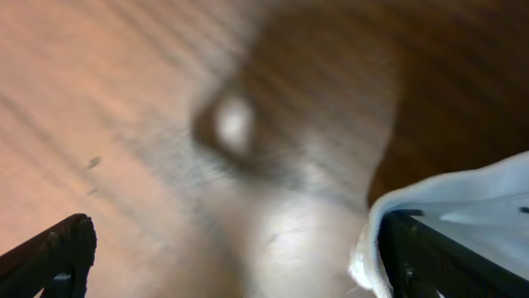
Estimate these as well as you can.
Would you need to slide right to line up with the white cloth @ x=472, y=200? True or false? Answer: True.
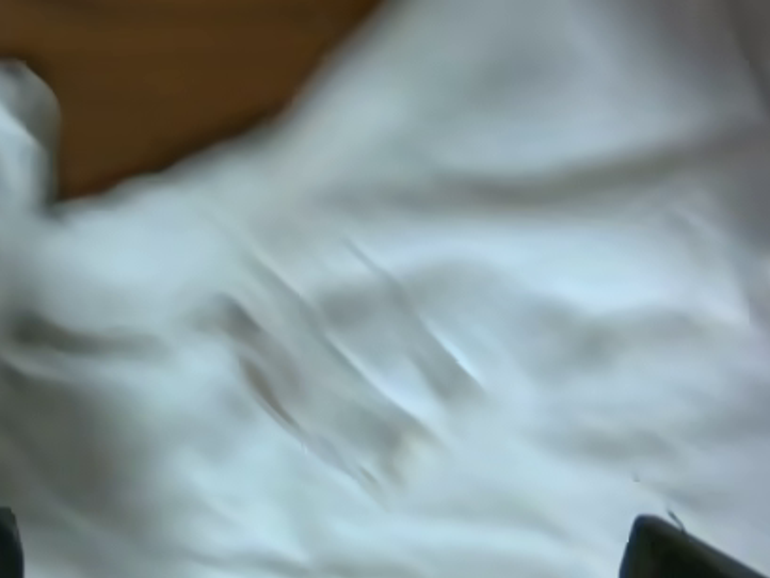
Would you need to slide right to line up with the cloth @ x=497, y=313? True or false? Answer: True.
